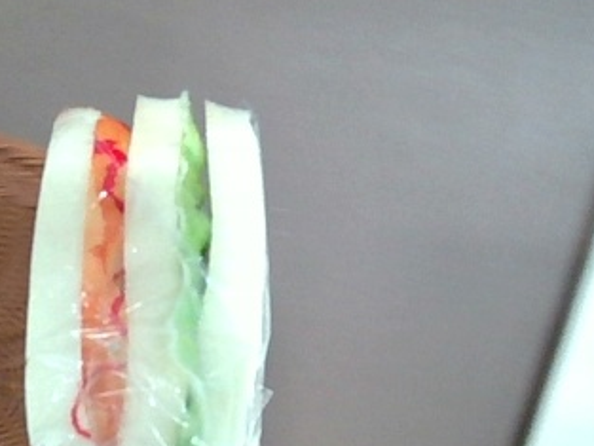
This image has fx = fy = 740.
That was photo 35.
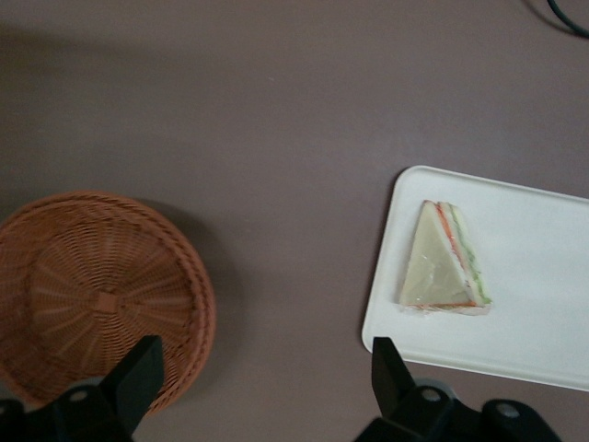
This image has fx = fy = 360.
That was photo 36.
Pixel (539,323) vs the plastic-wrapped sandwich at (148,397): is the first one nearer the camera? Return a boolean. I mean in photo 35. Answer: False
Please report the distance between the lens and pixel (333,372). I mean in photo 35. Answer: The camera is 45.4 centimeters from pixel (333,372).
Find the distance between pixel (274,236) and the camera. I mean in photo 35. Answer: Close to 44.2 centimeters.
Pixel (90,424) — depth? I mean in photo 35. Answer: Maybe 11.8 centimeters.
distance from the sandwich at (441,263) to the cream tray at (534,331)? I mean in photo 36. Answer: The distance is about 17.3 centimeters.
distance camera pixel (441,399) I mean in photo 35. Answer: 46.2 centimeters, roughly.
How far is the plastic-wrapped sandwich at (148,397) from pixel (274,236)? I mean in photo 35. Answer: Best guess: 32.2 centimeters.
